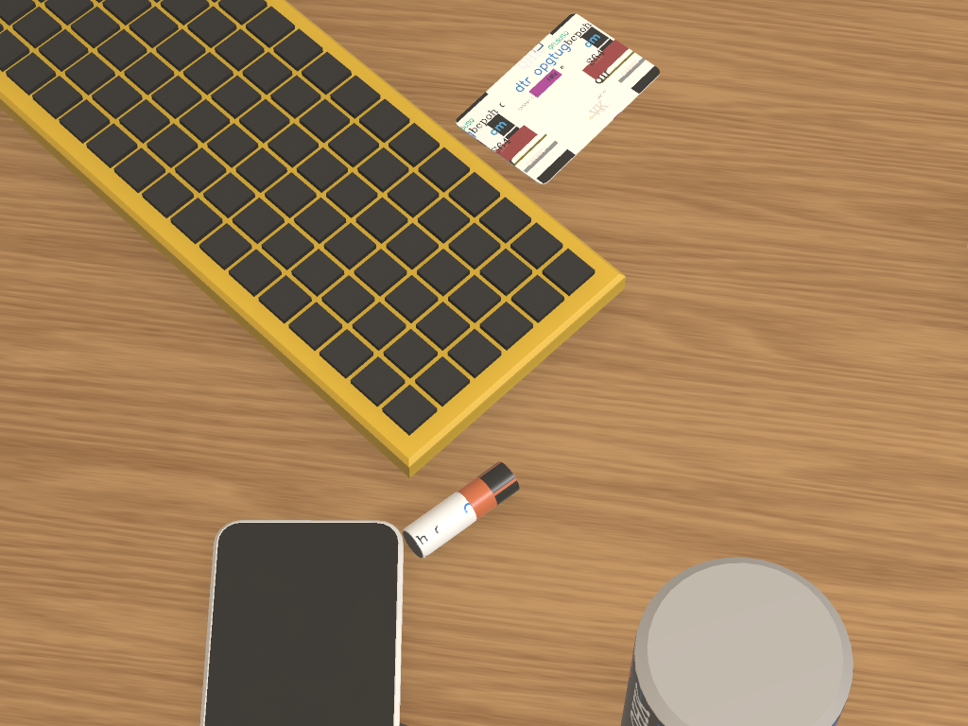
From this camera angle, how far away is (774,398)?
87.0 centimetres

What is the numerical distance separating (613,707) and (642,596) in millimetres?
49

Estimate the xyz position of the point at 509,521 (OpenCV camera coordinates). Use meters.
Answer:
(0.011, 0.065, 0.841)

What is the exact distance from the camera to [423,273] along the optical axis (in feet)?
2.890

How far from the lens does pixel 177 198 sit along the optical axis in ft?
2.954

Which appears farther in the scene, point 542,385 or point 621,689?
point 542,385

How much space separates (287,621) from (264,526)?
1.69 inches

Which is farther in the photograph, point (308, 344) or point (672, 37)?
point (672, 37)

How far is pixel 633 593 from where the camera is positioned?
32.49 inches

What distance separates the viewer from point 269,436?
86.1 centimetres

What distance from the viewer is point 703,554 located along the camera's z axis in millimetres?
834

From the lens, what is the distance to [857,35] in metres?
0.968

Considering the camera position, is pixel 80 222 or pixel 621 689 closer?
pixel 621 689

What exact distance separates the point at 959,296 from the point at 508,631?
252 mm

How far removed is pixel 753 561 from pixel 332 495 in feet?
0.674

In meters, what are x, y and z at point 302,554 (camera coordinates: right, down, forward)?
(-0.073, 0.077, 0.824)

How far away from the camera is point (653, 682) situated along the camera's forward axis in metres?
0.689
